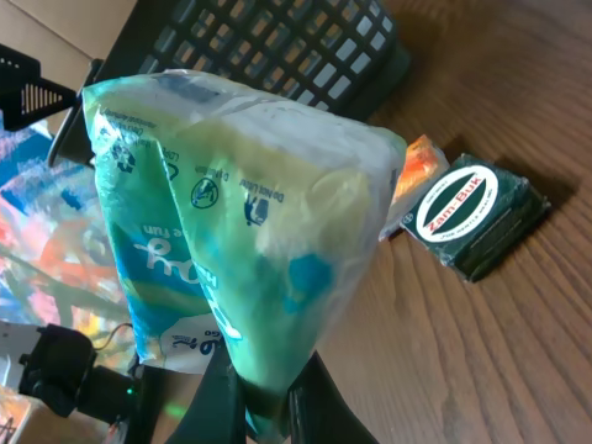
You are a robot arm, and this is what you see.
Operator: is the point at column 371, row 93 further away than 70 cm from cam
Robot: No.
Operator: What depth does the camera see the point at column 486, row 139 at? Reply in plain English.
Robot: The depth of the point at column 486, row 139 is 31 cm.
Operator: Can you see whether the point at column 32, row 72 or the point at column 553, row 348 is farther from the camera? Reply in plain English.
Robot: In terms of distance to the camera, between the point at column 32, row 72 and the point at column 553, row 348 the larger belongs to the point at column 32, row 72.
Operator: what is distance of the point at column 507, row 391 to the camera
Reply in plain English.
Robot: The point at column 507, row 391 sits 20 cm from the camera.
Operator: Range to the point at column 358, row 75? Reply in plain English.
Robot: Seen from the camera, the point at column 358, row 75 lies at a depth of 45 cm.
Operator: I want to know how far the point at column 511, row 402 is from the camera. Reply in plain English.
Robot: The estimated depth of the point at column 511, row 402 from the camera is 20 cm.
Operator: Judging from the image, how far is the point at column 511, row 402 from the point at column 358, row 75? Reply in plain English.
Robot: Between the point at column 511, row 402 and the point at column 358, row 75, the distance is 36 cm.
